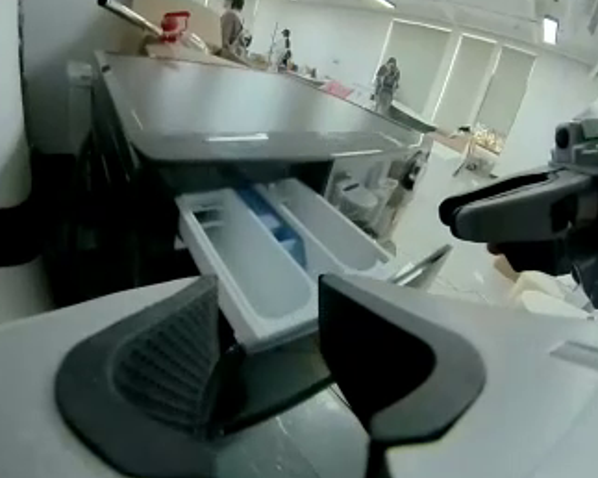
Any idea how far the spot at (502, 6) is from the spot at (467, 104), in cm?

212.2

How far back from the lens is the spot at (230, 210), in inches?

10.0

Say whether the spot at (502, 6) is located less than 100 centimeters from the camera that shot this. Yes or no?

No

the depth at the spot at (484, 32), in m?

4.052

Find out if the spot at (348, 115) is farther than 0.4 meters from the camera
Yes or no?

Yes

